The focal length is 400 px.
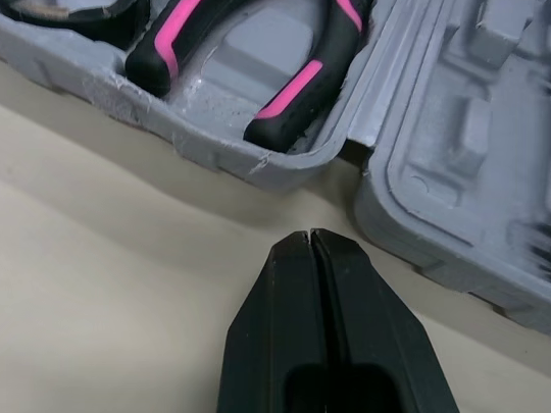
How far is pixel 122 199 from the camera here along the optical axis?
104mm

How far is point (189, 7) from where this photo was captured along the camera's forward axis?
112 millimetres

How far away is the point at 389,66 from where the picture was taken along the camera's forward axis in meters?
0.123

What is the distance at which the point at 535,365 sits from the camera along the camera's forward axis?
0.106m

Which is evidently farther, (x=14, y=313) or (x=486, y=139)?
(x=486, y=139)

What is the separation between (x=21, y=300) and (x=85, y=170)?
0.035 meters

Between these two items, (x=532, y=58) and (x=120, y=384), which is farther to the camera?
(x=532, y=58)

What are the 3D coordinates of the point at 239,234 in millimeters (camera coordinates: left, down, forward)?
(10, 7, 106)

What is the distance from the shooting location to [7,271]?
91 mm

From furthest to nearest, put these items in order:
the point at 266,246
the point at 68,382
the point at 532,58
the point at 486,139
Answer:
the point at 532,58 → the point at 486,139 → the point at 266,246 → the point at 68,382

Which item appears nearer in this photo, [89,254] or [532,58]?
[89,254]

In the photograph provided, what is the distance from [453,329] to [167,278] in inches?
3.00

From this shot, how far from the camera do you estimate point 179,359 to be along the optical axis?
0.090 meters

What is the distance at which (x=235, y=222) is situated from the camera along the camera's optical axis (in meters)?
0.107

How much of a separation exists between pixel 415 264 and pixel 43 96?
113mm

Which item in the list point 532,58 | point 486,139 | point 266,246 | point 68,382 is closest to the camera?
point 68,382

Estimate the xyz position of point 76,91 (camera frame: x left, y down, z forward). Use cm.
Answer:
(5.3, -3.1, 10.7)

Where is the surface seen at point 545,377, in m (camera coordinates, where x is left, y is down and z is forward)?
(-0.072, 0.046, 0.105)

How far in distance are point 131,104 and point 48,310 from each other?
52 millimetres

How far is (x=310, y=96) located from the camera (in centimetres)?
11.2

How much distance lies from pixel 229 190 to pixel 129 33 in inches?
2.22

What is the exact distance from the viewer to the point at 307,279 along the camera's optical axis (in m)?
0.072

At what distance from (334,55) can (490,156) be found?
6.1cm
